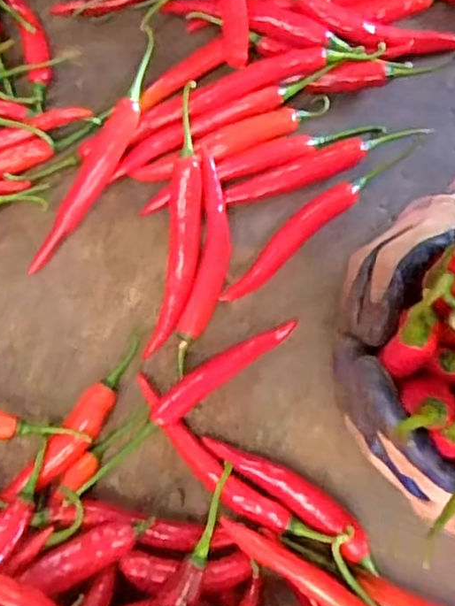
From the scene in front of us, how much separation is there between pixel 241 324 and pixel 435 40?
0.807ft

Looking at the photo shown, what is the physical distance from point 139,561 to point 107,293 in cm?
16.3

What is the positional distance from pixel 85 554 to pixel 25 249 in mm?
195

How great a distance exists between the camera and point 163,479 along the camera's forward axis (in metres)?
0.387

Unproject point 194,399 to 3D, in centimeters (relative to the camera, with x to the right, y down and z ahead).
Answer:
(-2.0, 5.9, 37.8)

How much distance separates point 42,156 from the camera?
404 mm

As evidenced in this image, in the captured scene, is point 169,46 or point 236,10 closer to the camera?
point 236,10

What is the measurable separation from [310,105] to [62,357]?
240 millimetres

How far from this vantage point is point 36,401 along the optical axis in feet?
1.283

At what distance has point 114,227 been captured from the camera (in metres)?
0.408

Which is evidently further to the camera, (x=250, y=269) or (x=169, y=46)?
(x=169, y=46)

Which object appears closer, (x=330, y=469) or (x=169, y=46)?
(x=330, y=469)

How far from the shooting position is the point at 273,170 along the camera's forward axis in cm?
40.1

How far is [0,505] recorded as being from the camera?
368mm

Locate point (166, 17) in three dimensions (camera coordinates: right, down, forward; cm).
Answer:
(-4.4, -20.7, 42.6)

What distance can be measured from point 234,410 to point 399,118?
232 millimetres

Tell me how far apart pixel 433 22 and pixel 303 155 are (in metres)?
0.141

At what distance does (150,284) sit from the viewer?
405 mm

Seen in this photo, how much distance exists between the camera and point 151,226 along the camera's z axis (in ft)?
1.338

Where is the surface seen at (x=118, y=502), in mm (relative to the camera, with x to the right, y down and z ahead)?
(-68, 123, 385)

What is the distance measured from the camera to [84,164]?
40.6 cm
